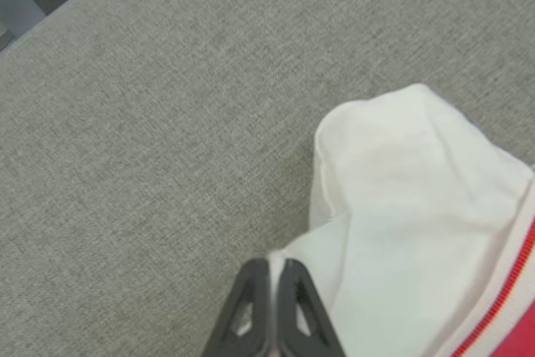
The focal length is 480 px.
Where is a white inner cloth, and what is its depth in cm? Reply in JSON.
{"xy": [418, 187], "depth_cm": 14.9}
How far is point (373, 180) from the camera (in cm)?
15.1
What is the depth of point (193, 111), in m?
0.179
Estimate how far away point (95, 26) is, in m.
0.196
